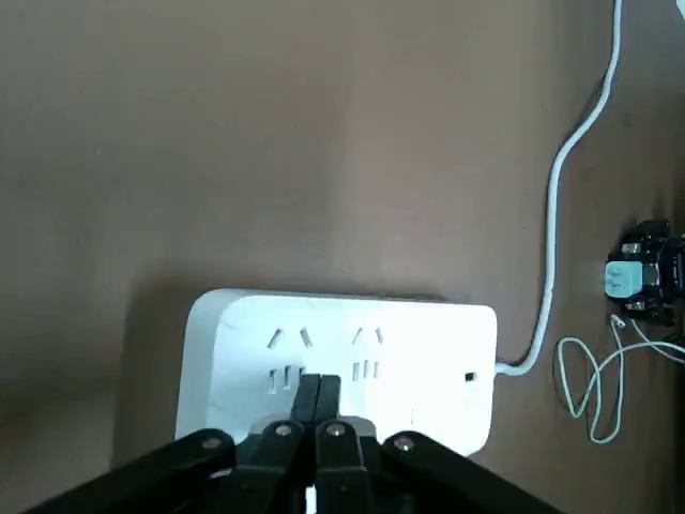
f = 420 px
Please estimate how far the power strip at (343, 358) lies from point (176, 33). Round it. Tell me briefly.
14 centimetres or so.
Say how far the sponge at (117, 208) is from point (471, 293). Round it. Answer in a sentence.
This photo doesn't show any sponge.
